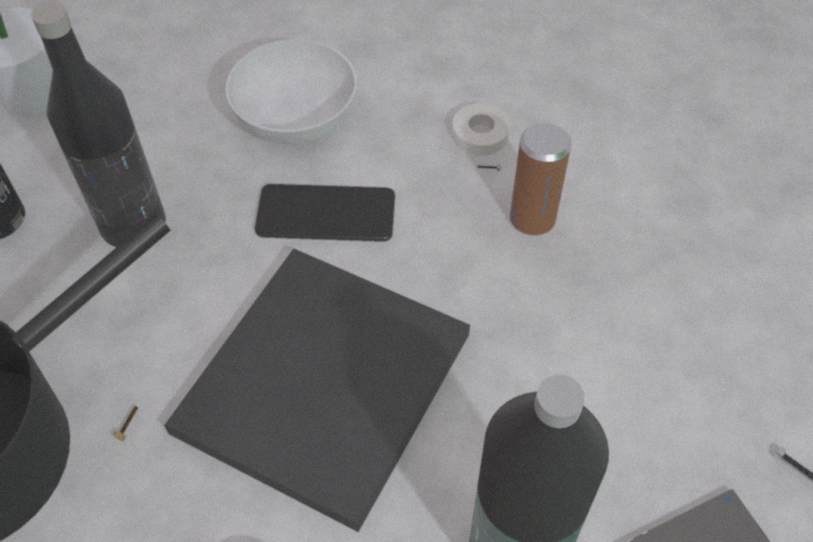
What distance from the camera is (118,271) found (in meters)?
0.878

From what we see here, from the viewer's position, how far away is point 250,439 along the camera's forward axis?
35.07 inches

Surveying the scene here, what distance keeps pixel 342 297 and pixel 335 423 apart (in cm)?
14.4

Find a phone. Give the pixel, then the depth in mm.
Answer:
(325,212), 1066 mm

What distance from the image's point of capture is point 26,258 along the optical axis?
104.1cm

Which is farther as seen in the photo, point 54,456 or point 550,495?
point 54,456

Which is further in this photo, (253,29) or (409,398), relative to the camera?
(253,29)

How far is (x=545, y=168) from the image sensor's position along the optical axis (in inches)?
37.64

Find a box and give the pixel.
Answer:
(321, 386)

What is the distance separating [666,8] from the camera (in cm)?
127.7

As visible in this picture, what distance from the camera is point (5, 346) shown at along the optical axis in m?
0.905

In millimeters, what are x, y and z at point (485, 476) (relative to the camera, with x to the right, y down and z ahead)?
(57, 147, 669)

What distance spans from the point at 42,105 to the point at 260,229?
0.343m

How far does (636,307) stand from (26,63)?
0.749m

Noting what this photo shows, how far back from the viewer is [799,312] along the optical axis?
0.996 m

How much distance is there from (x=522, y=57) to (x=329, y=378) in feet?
1.763

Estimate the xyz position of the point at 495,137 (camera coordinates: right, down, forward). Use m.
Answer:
(0.107, -0.159, 1.116)

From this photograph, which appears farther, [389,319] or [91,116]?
[389,319]

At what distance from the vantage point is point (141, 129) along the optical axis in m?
1.152
